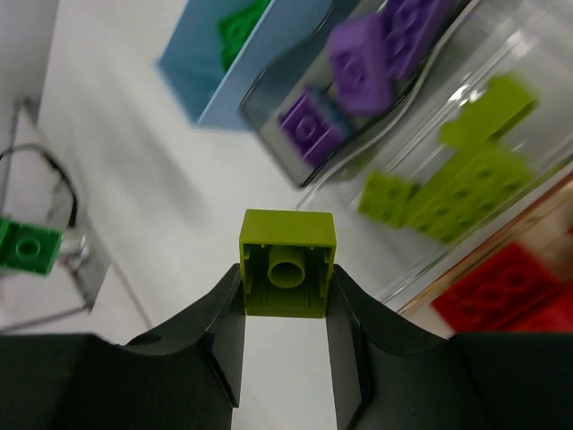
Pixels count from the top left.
Operator: If a scanner read the photo column by column starting from the right, which would it reach first: the green brick at pixel <490, 116> or the green lego at pixel <287, 246>?
Robot: The green brick.
Operator: If a box is put right beside the green lego at pixel <287, 246> on its left-hand side in the picture, is it horizontally closer to the green brick at pixel <490, 116> than the green lego at pixel <287, 246> is?
Robot: No.
